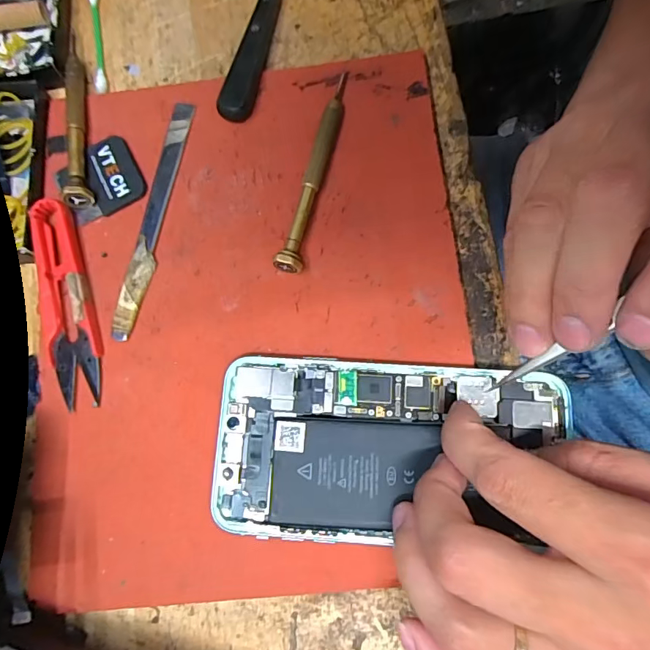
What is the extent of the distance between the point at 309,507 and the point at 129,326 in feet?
0.386

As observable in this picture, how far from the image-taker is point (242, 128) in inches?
9.27

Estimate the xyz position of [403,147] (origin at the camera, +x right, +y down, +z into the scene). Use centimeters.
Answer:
(4.0, -9.0, 22.9)

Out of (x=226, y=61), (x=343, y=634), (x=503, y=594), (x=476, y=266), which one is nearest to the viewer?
(x=503, y=594)

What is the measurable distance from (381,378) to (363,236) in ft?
0.230

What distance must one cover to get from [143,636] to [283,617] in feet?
0.198

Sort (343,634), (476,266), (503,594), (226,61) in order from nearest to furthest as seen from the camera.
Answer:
1. (503,594)
2. (343,634)
3. (476,266)
4. (226,61)

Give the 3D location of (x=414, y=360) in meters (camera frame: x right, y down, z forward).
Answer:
(0.041, 0.016, 0.207)

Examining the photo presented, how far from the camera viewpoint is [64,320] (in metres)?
0.216

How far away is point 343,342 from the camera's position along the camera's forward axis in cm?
21.2

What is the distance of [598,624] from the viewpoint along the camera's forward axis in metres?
0.131

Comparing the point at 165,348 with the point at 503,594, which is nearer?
the point at 503,594

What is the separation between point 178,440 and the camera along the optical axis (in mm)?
204

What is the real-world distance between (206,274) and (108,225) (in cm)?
5.8

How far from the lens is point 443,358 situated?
206 millimetres

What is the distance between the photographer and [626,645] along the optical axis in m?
0.128

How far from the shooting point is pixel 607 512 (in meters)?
0.134

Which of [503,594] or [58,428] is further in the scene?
[58,428]

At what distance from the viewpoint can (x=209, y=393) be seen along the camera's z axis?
0.208 m

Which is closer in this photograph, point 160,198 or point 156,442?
point 156,442

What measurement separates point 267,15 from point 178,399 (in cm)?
20.4

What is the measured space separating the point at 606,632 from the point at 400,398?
0.101 m

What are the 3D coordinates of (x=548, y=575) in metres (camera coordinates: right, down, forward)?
(0.067, 0.076, 0.137)
